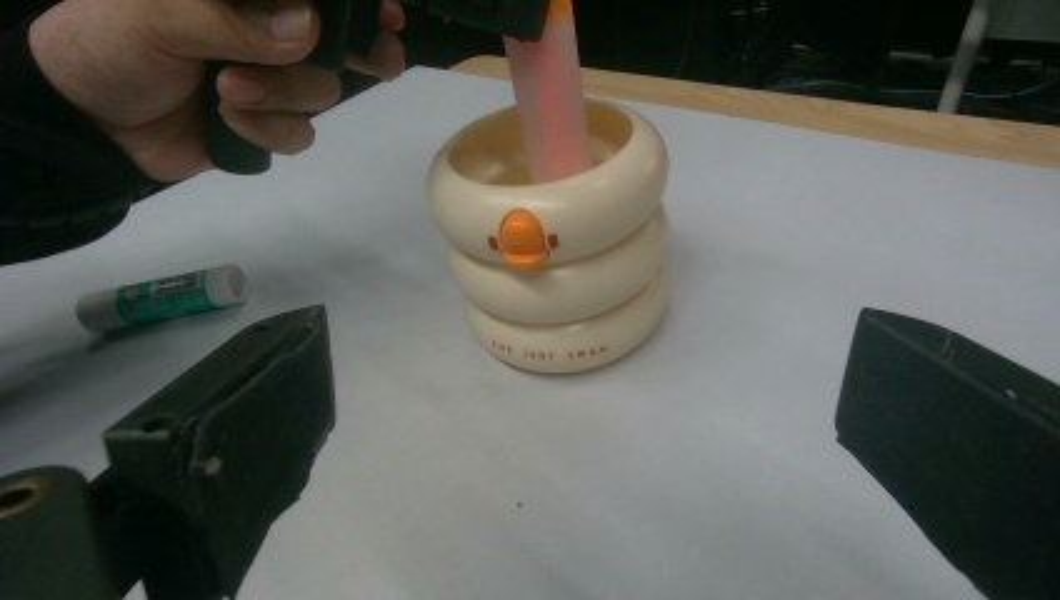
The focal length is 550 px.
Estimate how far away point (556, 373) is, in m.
0.26
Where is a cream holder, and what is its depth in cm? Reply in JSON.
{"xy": [561, 243], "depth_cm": 19.8}
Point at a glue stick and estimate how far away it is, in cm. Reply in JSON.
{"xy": [193, 293], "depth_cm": 32.8}
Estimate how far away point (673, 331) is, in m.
0.27
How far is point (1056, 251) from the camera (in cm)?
26.3
